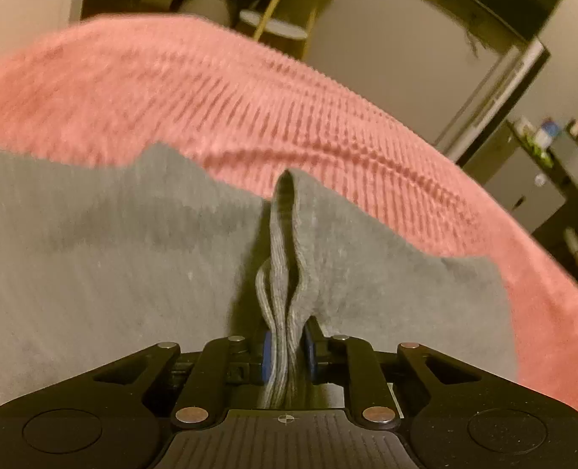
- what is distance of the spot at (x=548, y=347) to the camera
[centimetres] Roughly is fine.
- 33 centimeters
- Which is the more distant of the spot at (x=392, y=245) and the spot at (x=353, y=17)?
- The spot at (x=353, y=17)
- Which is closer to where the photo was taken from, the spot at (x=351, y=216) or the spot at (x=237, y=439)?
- The spot at (x=237, y=439)
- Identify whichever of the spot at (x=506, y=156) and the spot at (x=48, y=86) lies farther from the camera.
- The spot at (x=506, y=156)
